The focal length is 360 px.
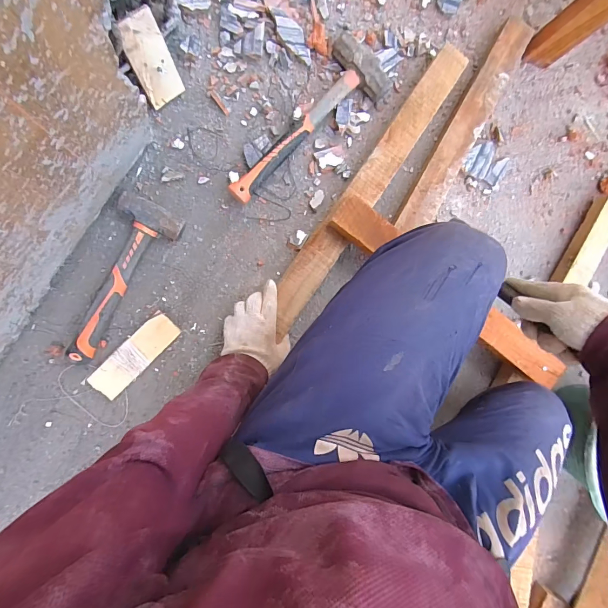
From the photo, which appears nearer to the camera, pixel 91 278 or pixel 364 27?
pixel 91 278

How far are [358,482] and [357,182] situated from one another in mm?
471

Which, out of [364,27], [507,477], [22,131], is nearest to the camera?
[22,131]

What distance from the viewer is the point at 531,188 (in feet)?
2.357

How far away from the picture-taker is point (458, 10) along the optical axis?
0.675 meters

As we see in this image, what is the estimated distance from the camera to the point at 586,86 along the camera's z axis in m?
0.731

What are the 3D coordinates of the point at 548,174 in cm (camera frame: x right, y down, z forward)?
(49.5, -26.3, 72.1)

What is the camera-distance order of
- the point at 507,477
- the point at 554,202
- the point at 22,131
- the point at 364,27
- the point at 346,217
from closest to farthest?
1. the point at 22,131
2. the point at 507,477
3. the point at 346,217
4. the point at 364,27
5. the point at 554,202

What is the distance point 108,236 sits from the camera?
1.922 feet

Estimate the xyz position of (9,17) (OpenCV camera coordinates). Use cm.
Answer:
(-21.0, -20.4, 25.4)

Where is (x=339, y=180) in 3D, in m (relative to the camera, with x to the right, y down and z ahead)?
(0.064, -0.224, 0.647)

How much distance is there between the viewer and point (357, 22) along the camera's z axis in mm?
643

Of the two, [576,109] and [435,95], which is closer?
[435,95]

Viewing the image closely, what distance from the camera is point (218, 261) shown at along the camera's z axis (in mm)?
620

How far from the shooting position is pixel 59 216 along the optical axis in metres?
0.443

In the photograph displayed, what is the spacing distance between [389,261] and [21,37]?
0.372 metres

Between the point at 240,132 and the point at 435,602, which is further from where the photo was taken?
the point at 240,132

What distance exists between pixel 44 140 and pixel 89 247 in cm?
25.3

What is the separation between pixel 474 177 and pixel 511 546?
1.972 ft

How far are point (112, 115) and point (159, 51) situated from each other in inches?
7.57

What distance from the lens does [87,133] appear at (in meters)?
0.401

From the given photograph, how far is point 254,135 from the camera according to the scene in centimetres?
61.4

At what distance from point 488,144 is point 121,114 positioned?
0.634 metres
